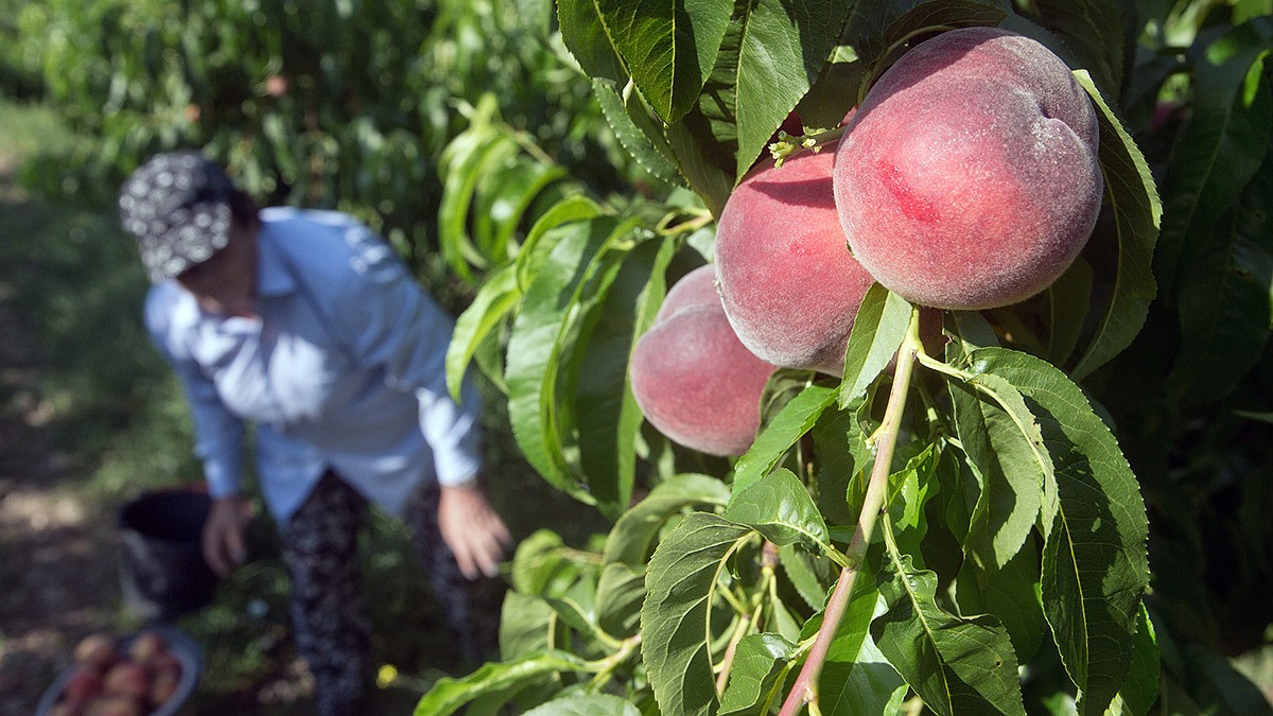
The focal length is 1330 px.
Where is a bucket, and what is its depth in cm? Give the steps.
Pixel: (164, 555)
Edge pixels: (164, 621), (166, 489)
Span in the image = sqrt((166 - 164)**2 + (621 - 489)**2) = 132 px
True span ~ 25.8 cm
Depth = focal length * true span / span in the image = 1330 * 25.8 / 132 = 260.0 cm
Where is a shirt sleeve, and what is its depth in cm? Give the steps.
Pixel: (412, 359)
Edge pixels: (361, 259), (475, 478)
Span in the image = sqrt((475 - 361)**2 + (478 - 259)**2) = 247 px
True span ~ 38.5 cm
Depth = focal length * true span / span in the image = 1330 * 38.5 / 247 = 207.3 cm
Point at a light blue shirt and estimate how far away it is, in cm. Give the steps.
Pixel: (320, 371)
Edge pixels: (166, 282), (478, 468)
Span in the image = sqrt((478 - 166)**2 + (468 - 282)**2) = 363 px
True span ~ 57.3 cm
Depth = focal length * true span / span in the image = 1330 * 57.3 / 363 = 209.9 cm
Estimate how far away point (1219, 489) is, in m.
1.370
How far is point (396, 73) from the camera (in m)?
3.071
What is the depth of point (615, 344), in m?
1.184
